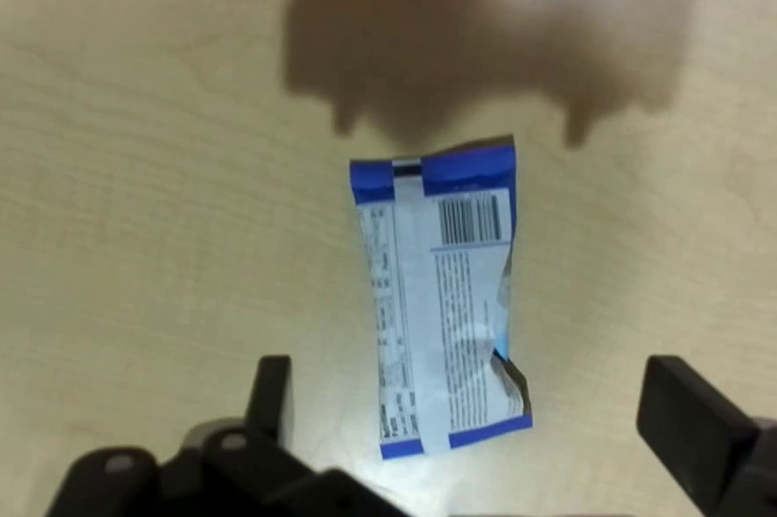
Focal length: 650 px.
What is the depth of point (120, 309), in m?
0.314
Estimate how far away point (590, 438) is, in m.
0.302
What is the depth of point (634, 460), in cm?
30.2
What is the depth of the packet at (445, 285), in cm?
29.9
